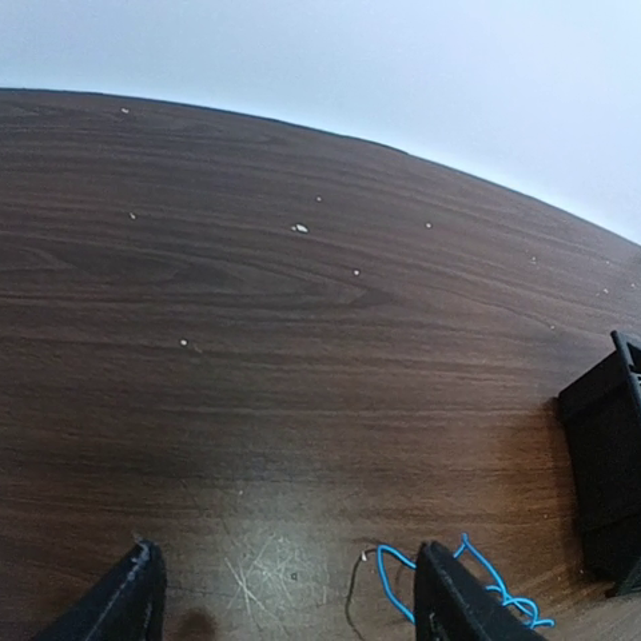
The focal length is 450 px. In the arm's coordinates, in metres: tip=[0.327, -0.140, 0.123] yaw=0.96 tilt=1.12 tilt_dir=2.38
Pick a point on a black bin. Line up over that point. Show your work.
Black bin: pixel (640, 506)
Spot straight below the gripper: (217, 599)
Error right in the picture ≈ 0.242 m
Error up in the picture ≈ 0.029 m
Picture right, in the arm's axes = (cos(yaw), sin(yaw)) = (cos(0.96), sin(0.96)) = (0.574, 0.819)
Picture up, in the arm's axes = (-sin(yaw), cos(yaw)) = (-0.819, 0.574)
Move = error right × picture right + error up × picture up = 0.242 × (0.574, 0.819) + 0.029 × (-0.819, 0.574) = (0.115, 0.215) m
New position = tip + move = (0.327, -0.140) + (0.115, 0.215) = (0.442, 0.075) m
Distance to move = √(0.115² + 0.215²) = 0.244 m
Lined up to begin with (within 0.02 m)? 0.244 ≥ 0.02, so no
